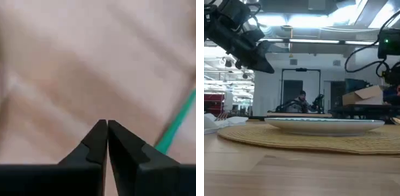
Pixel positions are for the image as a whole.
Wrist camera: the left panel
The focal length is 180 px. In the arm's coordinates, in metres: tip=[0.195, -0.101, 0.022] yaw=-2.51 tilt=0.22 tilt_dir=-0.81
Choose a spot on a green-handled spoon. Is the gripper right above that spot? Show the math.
Green-handled spoon: pixel (179, 124)
Going straight down, the gripper lands at: (107, 114)
Offset right in the picture ≈ 0.060 m
Offset up in the picture ≈ -0.009 m
Picture right, in the arm's axes = (cos(yaw), sin(yaw)) = (cos(-2.51), sin(-2.51)) = (-0.807, -0.590)
Picture up, in the arm's axes = (-sin(yaw), cos(yaw)) = (0.590, -0.807)
Move = offset right × picture right + offset up × picture up = 0.060 × (-0.807, -0.590) + (-0.009) × (0.590, -0.807) = (-0.054, -0.028) m
Goal = tip + move = (0.195, -0.101) + (-0.054, -0.028) = (0.141, -0.129) m
Distance to move = √((-0.054)² + (-0.028)²) = 0.061 m
Lined up (within 0.02 m)? 0.061 ≥ 0.02, so no
